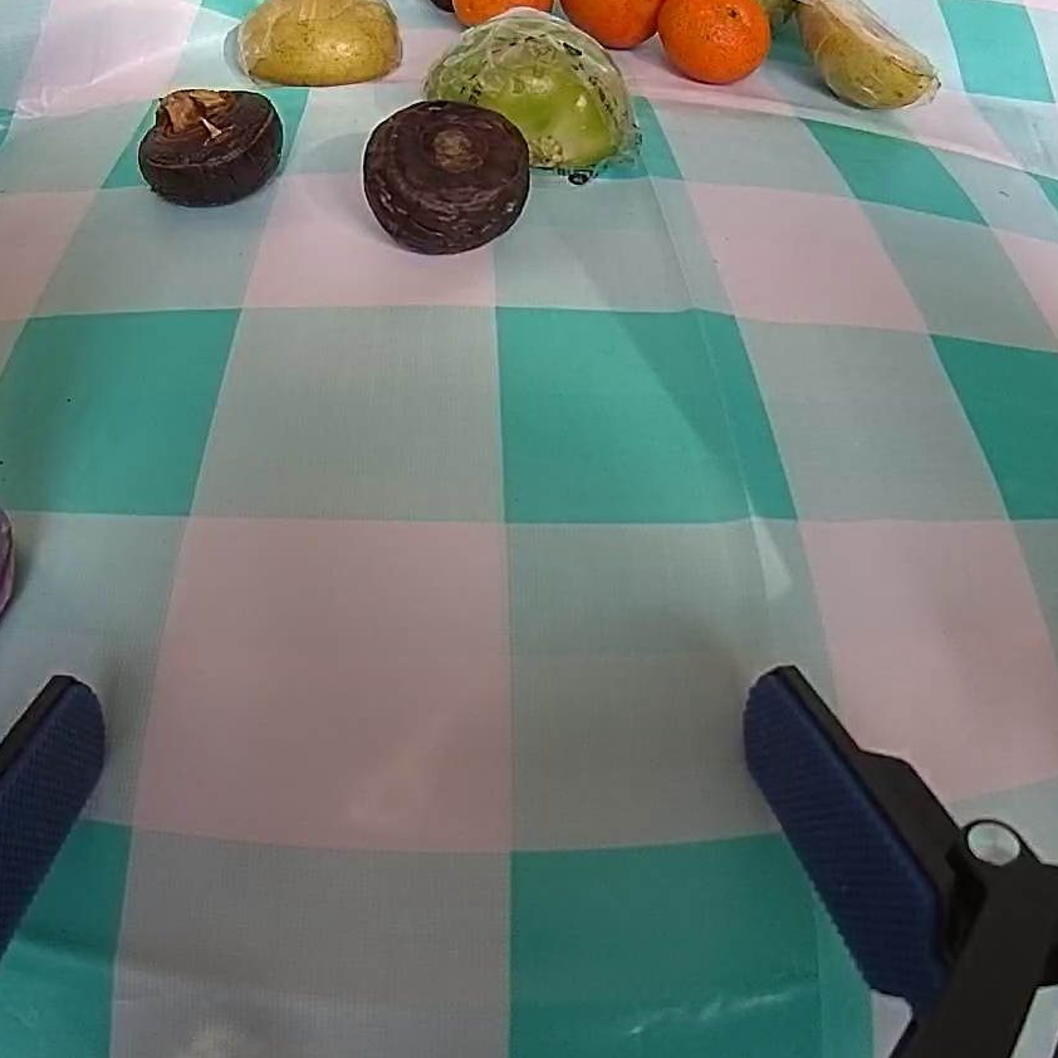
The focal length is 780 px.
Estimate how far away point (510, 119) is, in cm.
18.9
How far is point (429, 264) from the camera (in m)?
0.178
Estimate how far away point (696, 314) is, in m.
0.168
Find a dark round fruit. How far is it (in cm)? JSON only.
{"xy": [445, 166], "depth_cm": 16.7}
